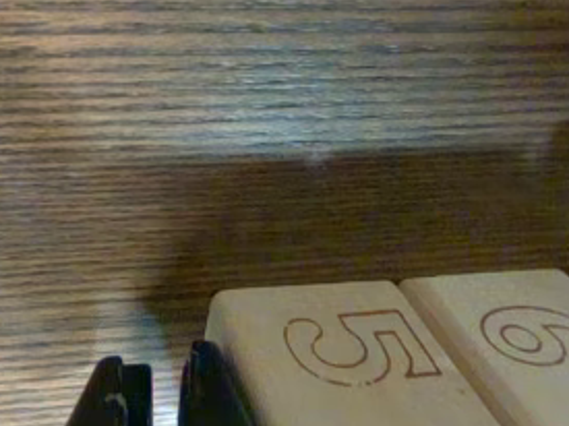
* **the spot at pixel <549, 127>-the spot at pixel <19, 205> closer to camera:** the spot at pixel <19, 205>
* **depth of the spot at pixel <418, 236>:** 0.11m
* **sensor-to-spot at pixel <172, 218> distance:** 0.09m
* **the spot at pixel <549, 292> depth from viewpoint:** 0.12m
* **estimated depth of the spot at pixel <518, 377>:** 0.10m
